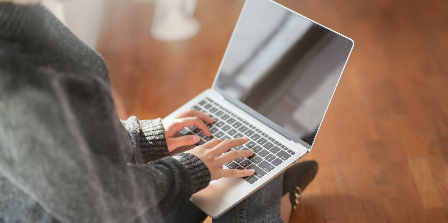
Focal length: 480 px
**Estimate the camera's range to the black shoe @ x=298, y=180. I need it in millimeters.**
1143mm.

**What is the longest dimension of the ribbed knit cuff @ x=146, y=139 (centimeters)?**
9.9cm.

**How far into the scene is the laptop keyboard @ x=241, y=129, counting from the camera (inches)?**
41.0in.

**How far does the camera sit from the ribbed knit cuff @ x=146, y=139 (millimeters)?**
987mm.

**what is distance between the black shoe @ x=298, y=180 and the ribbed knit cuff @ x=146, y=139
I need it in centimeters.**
38.7cm.

